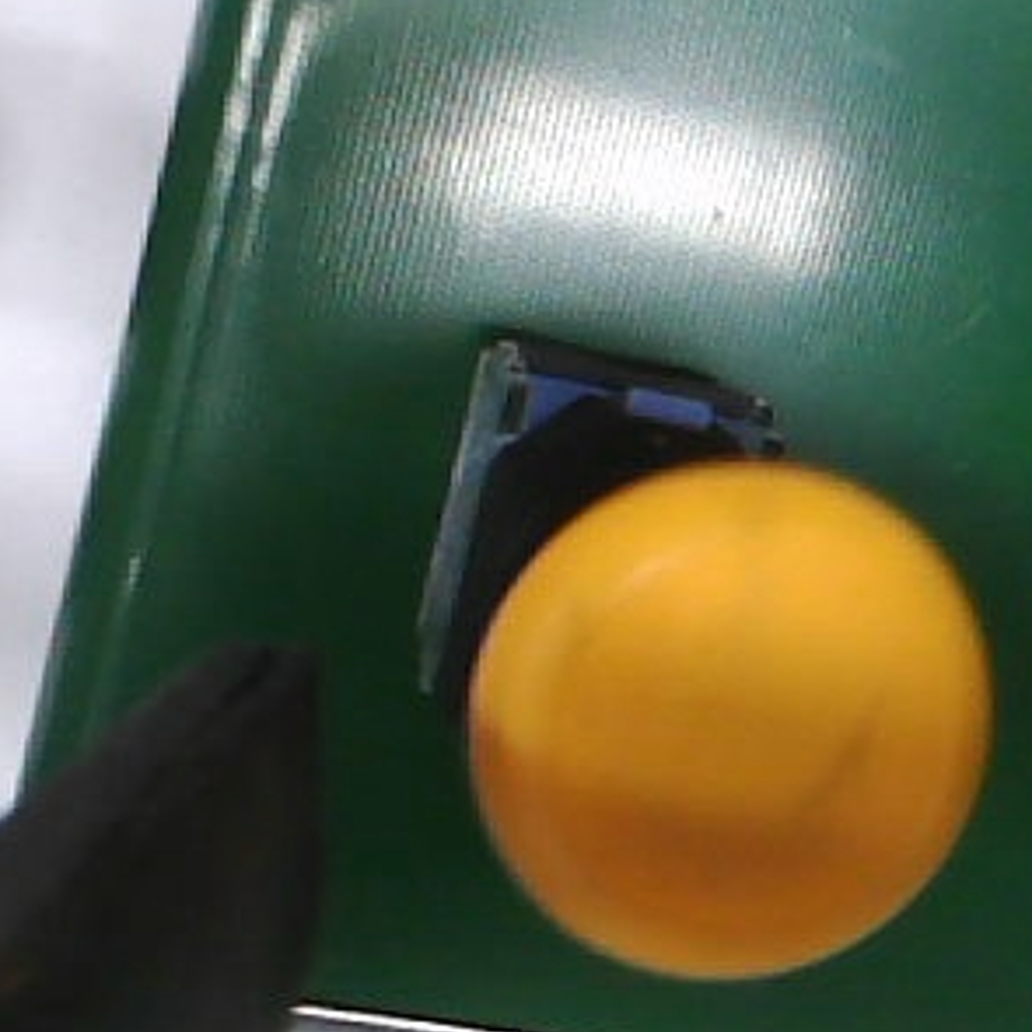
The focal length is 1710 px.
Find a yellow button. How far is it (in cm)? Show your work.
Location: (732, 683)
Edges: (470, 720), (988, 720)
Size in the image = 988 − 470 = 518 px
Physical size ≈ 4.4 cm
Depth = focal length × physical size ÷ size in the image = 1710 × 4.4 ÷ 518 = 14.5 cm
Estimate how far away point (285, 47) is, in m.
0.180
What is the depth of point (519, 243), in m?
0.186
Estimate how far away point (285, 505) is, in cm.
18.5
